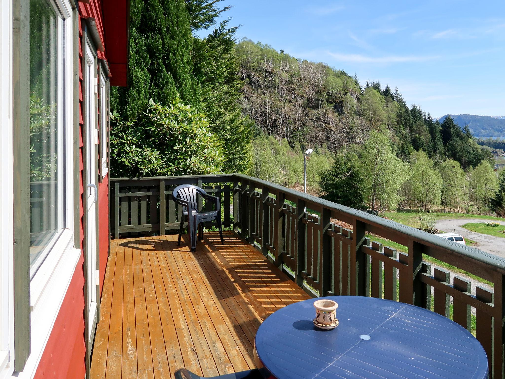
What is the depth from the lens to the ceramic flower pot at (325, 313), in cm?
143.7
